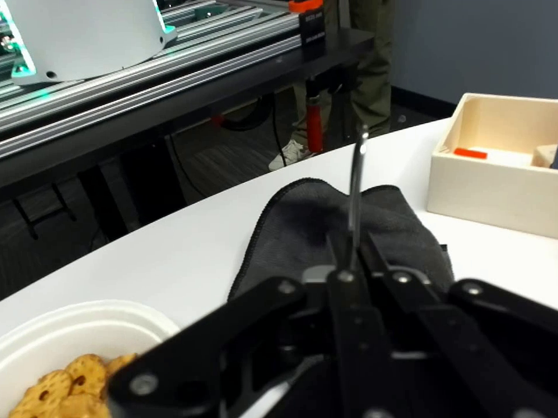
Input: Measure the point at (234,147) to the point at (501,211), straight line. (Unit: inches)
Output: about 75.5 in
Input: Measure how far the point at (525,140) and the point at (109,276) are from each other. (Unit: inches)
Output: about 16.9 in
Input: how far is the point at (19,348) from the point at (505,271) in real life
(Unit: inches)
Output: about 13.5 in
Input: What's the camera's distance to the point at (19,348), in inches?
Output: about 10.2 in
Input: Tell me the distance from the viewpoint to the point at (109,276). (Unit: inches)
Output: about 15.0 in
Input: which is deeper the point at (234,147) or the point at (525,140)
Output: the point at (234,147)
